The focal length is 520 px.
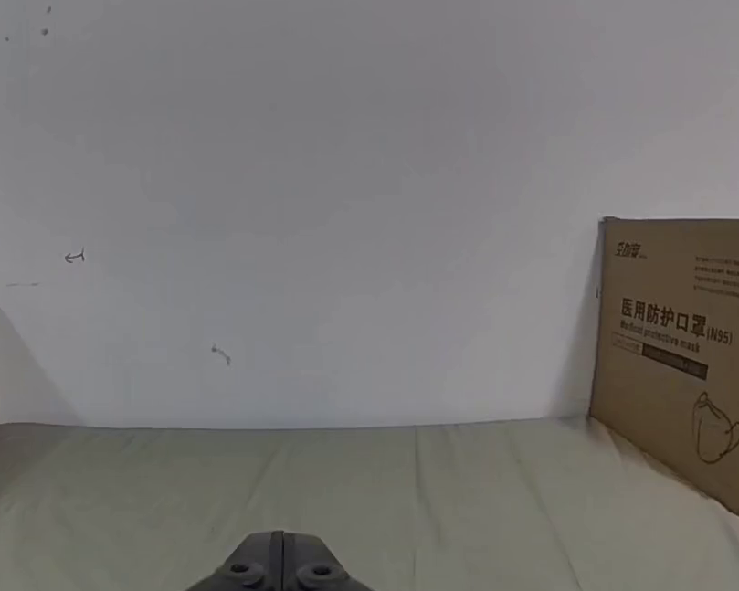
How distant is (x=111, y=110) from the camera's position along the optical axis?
1000 mm

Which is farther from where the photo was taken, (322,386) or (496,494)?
(322,386)

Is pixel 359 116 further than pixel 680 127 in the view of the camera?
No

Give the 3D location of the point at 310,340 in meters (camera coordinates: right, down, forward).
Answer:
(-0.130, 0.099, 1.137)

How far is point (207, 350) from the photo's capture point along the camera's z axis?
1.100 metres

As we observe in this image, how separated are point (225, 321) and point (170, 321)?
124 millimetres

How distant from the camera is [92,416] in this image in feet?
3.495

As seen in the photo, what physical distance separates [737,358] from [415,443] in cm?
66.0

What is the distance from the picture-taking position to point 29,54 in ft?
3.092

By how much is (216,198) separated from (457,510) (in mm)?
780

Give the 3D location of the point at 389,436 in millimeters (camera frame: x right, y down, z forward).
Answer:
(48, 303, 1097)

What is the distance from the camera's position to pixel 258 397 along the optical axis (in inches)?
44.50

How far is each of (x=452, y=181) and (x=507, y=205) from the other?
0.474ft

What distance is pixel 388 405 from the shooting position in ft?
3.889

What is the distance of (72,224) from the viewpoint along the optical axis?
1012 mm

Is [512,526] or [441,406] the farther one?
[441,406]

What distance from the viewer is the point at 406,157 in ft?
3.699

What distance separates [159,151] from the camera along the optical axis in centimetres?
103.1

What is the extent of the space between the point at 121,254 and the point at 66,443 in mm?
433

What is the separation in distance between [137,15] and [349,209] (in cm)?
66.4

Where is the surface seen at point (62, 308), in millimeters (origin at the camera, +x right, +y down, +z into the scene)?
(-689, 25, 1028)

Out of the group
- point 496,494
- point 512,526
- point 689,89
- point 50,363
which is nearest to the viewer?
point 512,526

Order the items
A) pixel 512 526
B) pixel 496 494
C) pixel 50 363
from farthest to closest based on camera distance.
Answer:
pixel 50 363
pixel 496 494
pixel 512 526
